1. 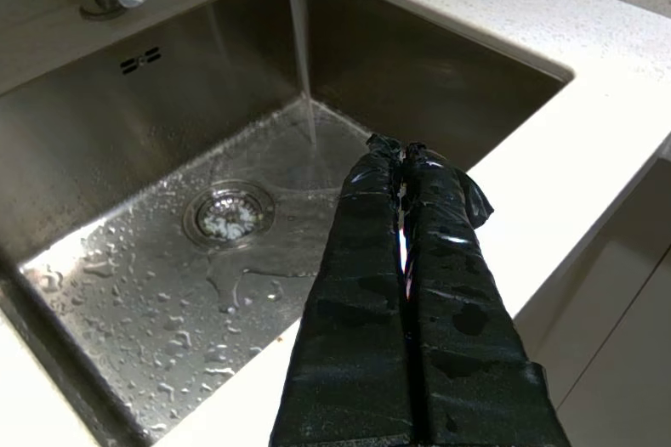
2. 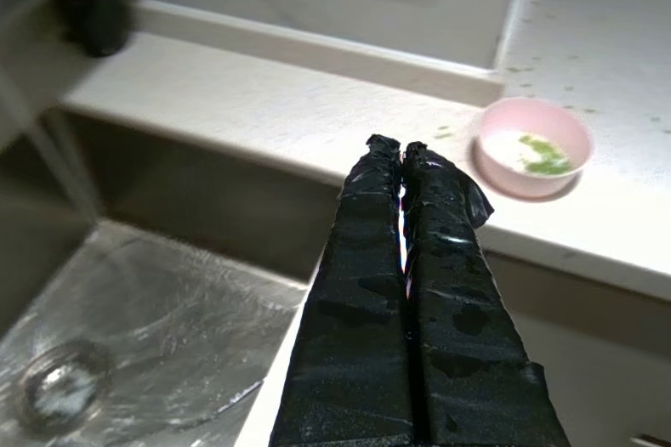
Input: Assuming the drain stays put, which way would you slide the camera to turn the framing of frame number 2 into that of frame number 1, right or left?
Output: left
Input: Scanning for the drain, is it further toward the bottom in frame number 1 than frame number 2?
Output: no
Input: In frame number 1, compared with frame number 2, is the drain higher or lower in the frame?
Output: higher
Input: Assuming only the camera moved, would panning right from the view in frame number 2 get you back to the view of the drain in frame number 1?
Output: no
